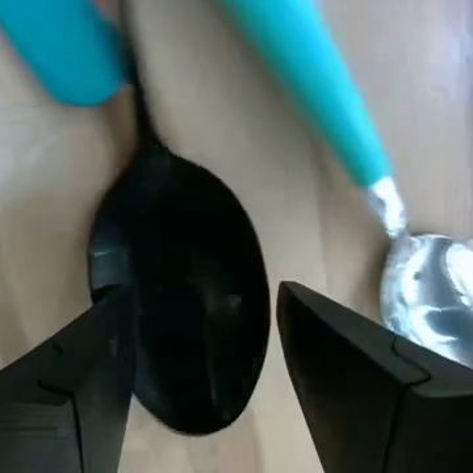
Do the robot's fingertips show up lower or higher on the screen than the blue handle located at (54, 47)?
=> lower
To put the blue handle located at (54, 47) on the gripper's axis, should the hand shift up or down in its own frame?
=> up
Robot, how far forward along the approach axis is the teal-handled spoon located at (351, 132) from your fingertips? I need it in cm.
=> 2.1
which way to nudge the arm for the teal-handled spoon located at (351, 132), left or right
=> right
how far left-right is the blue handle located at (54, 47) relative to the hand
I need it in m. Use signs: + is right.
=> -0.038
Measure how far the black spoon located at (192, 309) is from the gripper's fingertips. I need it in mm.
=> 7
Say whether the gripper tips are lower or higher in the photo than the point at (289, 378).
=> higher
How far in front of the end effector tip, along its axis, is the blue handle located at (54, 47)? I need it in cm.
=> 1.0
